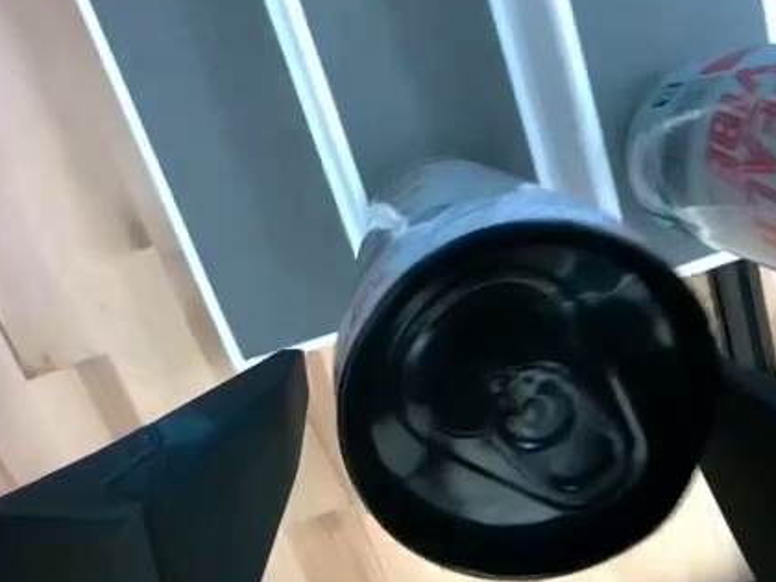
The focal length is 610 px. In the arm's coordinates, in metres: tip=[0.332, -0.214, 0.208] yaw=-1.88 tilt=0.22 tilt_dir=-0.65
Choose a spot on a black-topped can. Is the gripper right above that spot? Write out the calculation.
Black-topped can: at (527, 396)
Spot straight below the gripper: (510, 383)
Offset right in the image: about 0.000 m
Offset up in the image: about 0.004 m
Image right, in the arm's axes = (cos(yaw), sin(yaw)) = (cos(-1.88), sin(-1.88)) = (-0.304, -0.953)
Image up, in the arm's axes = (-sin(yaw), cos(yaw)) = (0.953, -0.304)
Move = offset right * image right + offset up * image up = 0.000 * (-0.304, -0.953) + 0.004 * (0.953, -0.304) = (0.004, -0.001) m
Goal = tip + move = (0.332, -0.214) + (0.004, -0.001) = (0.336, -0.215) m
Length of the move = sqrt(0.004^2 + (-0.001)^2) = 0.004 m
Lined up (within 0.02 m)? 0.004 < 0.02, so yes
